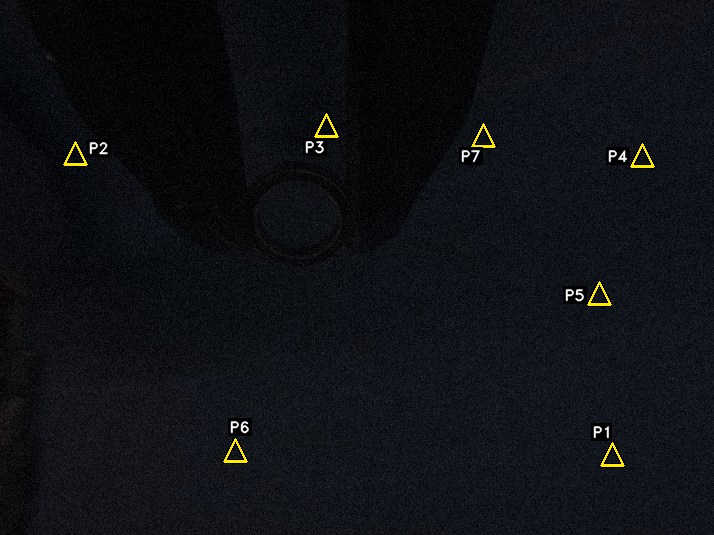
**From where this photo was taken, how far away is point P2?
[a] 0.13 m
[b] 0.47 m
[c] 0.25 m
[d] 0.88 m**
a

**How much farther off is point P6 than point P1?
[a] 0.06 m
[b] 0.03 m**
b

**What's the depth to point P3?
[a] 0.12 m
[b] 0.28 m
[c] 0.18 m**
a

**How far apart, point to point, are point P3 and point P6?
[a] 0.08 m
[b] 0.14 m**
b

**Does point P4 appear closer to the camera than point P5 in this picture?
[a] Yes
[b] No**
a

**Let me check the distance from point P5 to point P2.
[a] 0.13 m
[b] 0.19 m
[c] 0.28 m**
a

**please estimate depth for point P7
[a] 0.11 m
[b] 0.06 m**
a

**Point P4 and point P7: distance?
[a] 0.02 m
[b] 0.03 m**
b

